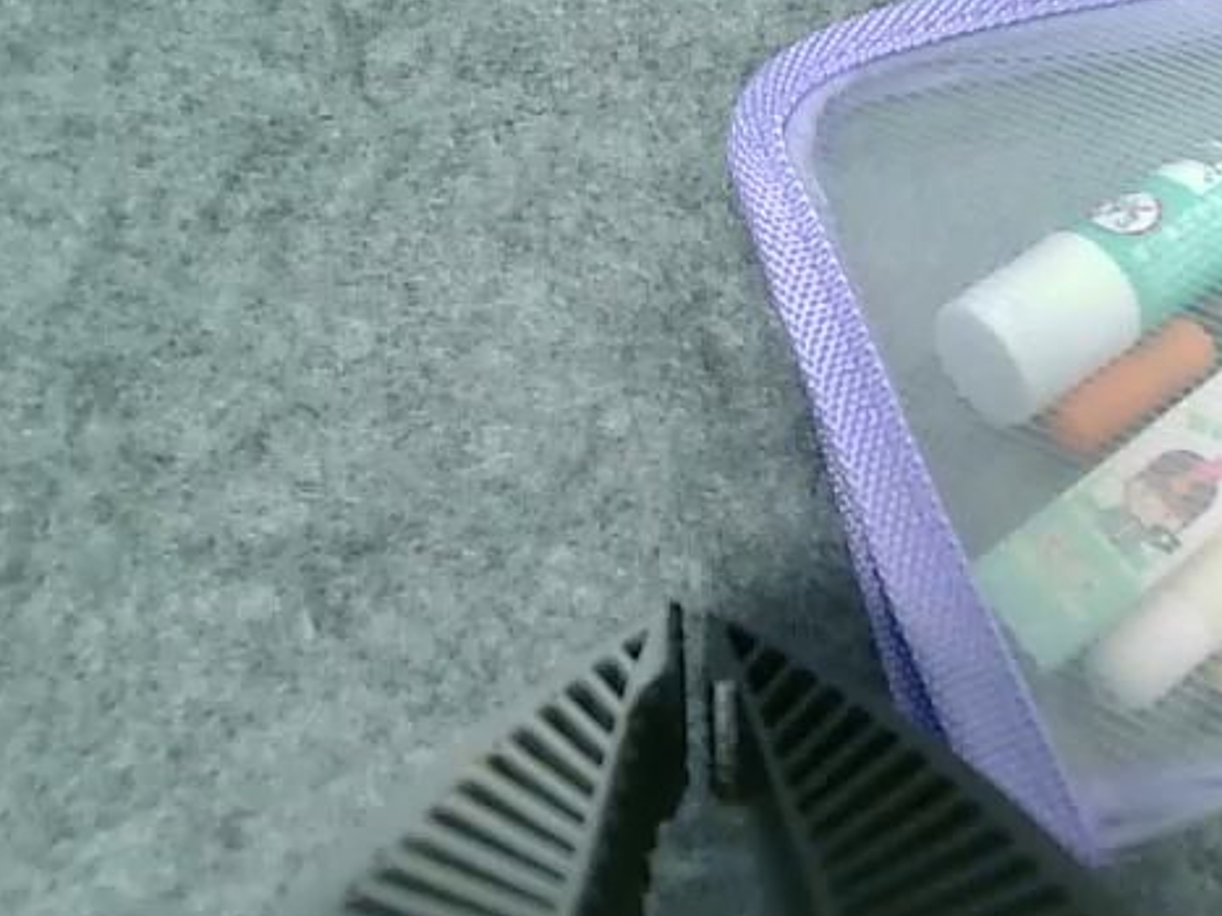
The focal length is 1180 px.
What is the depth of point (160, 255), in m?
0.171
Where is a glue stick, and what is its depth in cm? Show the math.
Pixel: (1176, 226)
Edges: (1143, 178), (1215, 281)
Size in the image = √((1215 - 1143)² + (281 - 178)²) = 126 px
True size ≈ 2.0 cm
Depth = focal length × true size / size in the image = 1180 × 2.0 / 126 = 18.7 cm
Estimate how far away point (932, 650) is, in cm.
13.7
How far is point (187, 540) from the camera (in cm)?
15.7
